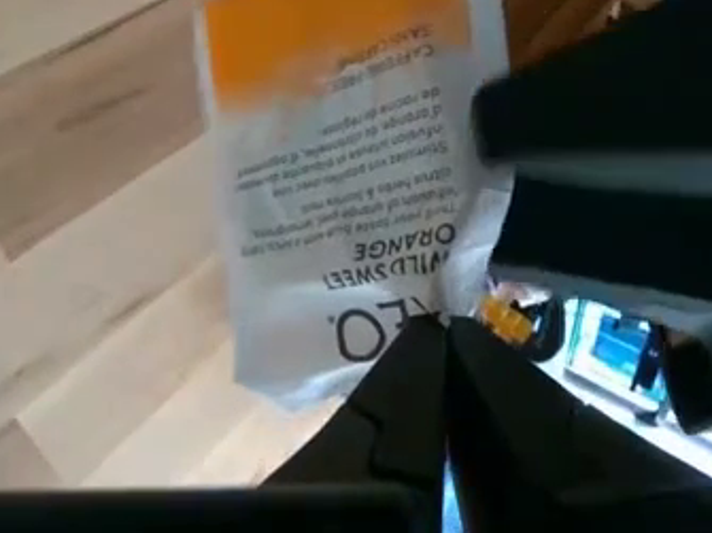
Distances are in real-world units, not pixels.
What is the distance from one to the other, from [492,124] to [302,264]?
0.04 meters

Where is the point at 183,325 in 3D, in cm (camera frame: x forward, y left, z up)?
(24.0, 5.8, -2.0)

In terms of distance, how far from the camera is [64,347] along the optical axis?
0.659 feet

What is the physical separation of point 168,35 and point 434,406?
0.477 feet

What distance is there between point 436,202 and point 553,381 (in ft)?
0.13

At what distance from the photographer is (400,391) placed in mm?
78

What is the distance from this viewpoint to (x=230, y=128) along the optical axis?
0.12m

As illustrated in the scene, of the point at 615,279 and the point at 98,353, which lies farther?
the point at 98,353

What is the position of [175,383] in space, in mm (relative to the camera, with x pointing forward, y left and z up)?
(250, 64, -41)

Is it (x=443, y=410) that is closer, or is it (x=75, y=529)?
(x=75, y=529)

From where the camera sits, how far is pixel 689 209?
0.12 metres

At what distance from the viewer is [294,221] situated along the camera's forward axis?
0.393 feet

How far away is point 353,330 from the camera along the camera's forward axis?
0.12 meters

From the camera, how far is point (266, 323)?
0.409 ft

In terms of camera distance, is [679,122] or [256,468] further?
[256,468]

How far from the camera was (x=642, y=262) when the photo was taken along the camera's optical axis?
4.67 inches

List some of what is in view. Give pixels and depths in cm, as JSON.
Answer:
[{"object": "white-and-orange tea sachet", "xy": [330, 117], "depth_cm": 11.5}]

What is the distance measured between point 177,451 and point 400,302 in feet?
0.60
